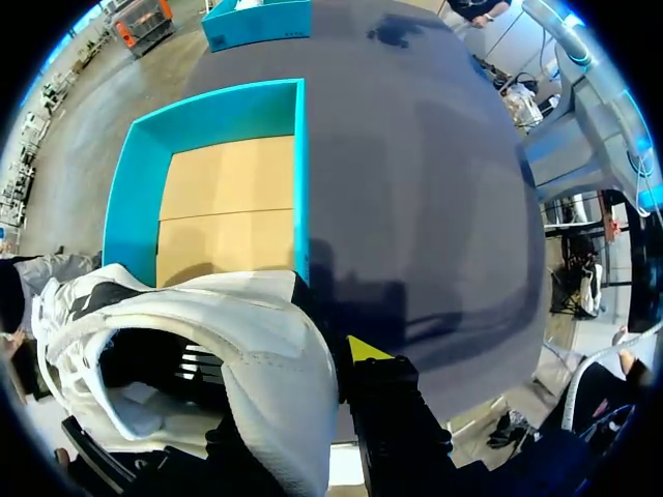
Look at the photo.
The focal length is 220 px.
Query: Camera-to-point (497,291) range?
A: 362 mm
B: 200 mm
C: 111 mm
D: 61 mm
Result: A
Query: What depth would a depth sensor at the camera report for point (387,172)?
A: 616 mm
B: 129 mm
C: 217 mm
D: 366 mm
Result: D
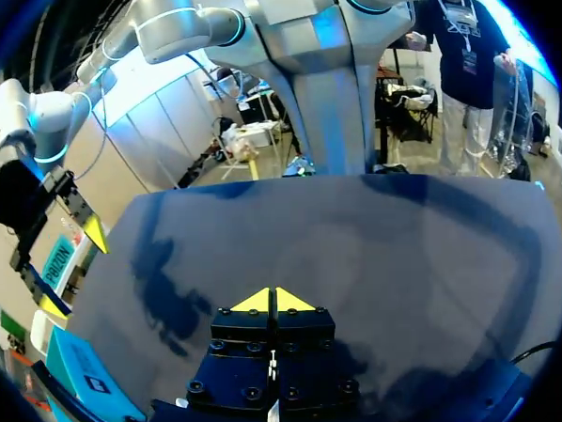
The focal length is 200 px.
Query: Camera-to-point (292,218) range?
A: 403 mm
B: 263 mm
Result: A
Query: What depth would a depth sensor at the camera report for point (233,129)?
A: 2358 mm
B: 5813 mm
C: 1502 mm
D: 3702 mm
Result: A
